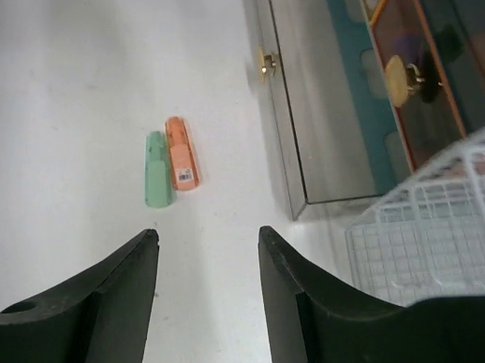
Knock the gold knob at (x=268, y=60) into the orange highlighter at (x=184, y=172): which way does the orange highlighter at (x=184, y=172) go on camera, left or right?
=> Left.
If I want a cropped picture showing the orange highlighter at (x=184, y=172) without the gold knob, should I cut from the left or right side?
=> Right.
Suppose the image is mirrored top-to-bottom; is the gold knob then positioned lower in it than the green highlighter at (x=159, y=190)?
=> Yes.
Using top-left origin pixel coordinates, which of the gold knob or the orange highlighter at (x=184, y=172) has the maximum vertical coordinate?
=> The orange highlighter.
